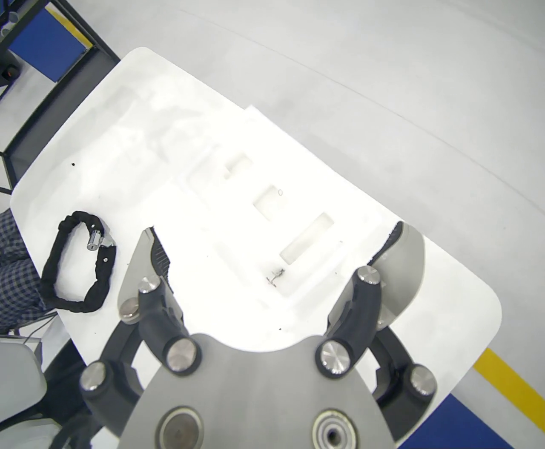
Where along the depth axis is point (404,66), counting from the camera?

997mm

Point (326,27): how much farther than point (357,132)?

180mm

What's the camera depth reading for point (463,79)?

909mm

